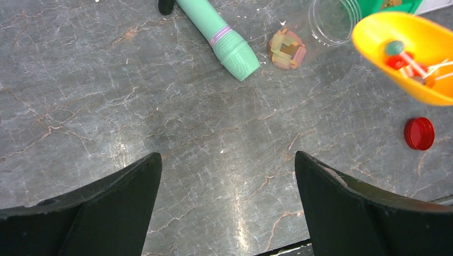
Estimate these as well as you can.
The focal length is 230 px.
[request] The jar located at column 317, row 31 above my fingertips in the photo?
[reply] Yes.
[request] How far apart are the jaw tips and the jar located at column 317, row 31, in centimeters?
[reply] About 19.3 cm.
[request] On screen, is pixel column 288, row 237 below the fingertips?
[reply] Yes.
